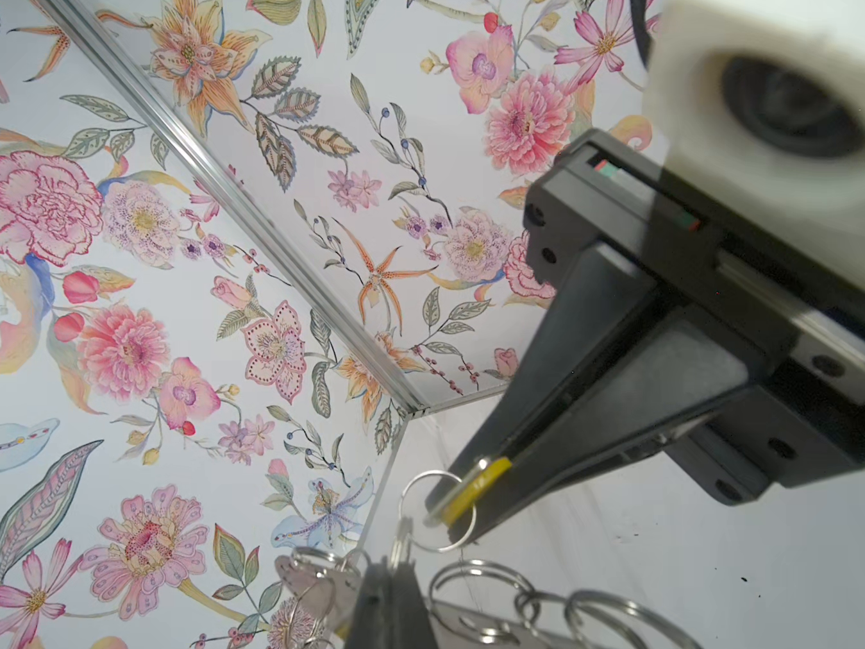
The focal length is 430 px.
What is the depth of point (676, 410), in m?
0.095
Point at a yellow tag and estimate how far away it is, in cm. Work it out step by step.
Position in the image: (496, 469)
Edges: (443, 521), (507, 458)
Apparent size = √((507 − 443)² + (521 − 458)²) = 90 px
Physical size ≈ 2.2 cm
Depth = focal length × physical size ÷ apparent size = 430 × 2.2 ÷ 90 = 10.5 cm
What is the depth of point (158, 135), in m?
0.752
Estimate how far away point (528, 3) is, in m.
0.494
